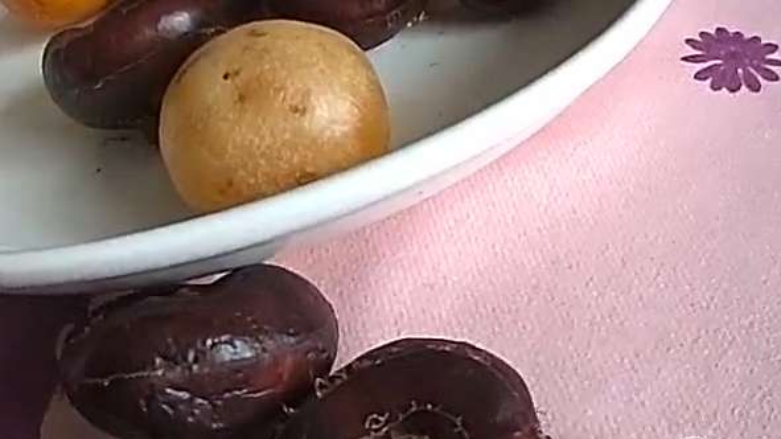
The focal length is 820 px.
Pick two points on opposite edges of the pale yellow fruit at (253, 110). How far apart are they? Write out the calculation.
True size ≈ 4.1 cm
Edge pixels: (159, 142), (375, 70)
Apparent size = √((375 − 159)² + (142 − 70)²) = 228 px
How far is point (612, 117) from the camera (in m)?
0.18
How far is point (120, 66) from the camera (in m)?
0.15
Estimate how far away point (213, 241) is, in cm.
11.7
